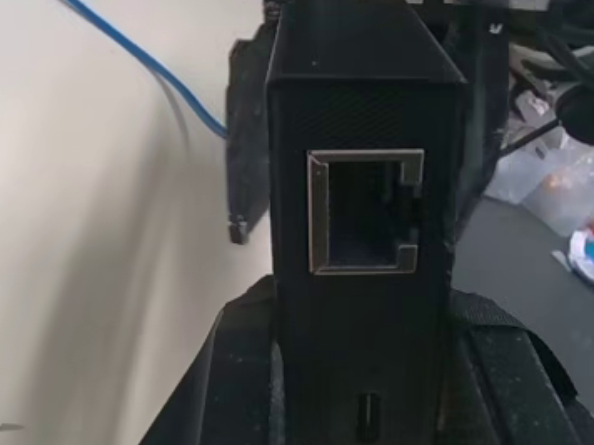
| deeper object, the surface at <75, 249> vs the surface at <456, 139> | The surface at <75, 249>. |
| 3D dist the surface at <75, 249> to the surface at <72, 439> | 8cm. |
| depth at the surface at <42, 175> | 26cm. |
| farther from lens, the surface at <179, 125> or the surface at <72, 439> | The surface at <179, 125>. |
